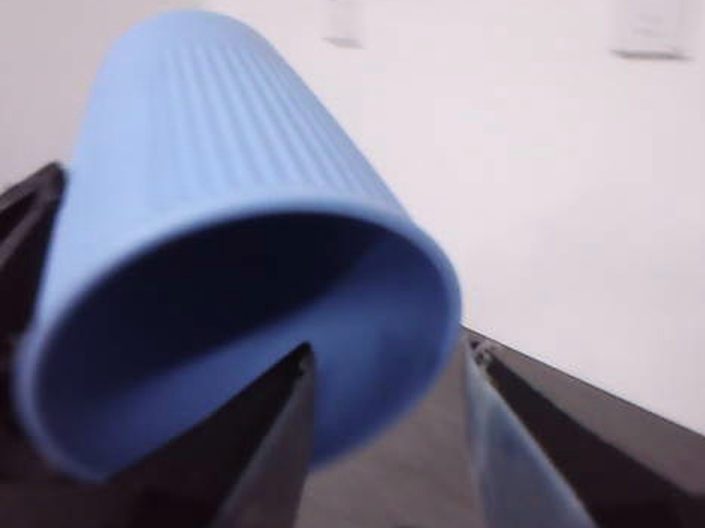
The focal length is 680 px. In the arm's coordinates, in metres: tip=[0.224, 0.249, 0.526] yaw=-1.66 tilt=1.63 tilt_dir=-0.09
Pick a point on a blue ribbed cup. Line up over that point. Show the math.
Blue ribbed cup: pixel (230, 234)
Where the gripper would land: (397, 359)
Error right in the picture ≈ -0.045 m
Error up in the picture ≈ 0.054 m
Picture right, in the arm's axes = (cos(yaw), sin(yaw)) = (cos(-1.66), sin(-1.66)) = (-0.089, -0.996)
Picture up, in the arm's axes = (-sin(yaw), cos(yaw)) = (0.996, -0.089)
Move = error right · picture right + error up · picture up = -0.045 · (-0.089, -0.996) + 0.054 · (0.996, -0.089) = (0.058, 0.040) m
Goal = tip + move = (0.224, 0.249) + (0.058, 0.040) = (0.282, 0.289) m
Length of the move = √(0.058² + 0.040²) = 0.070 m
Lined up already (within 0.02 m)? 0.070 ≥ 0.02, so no
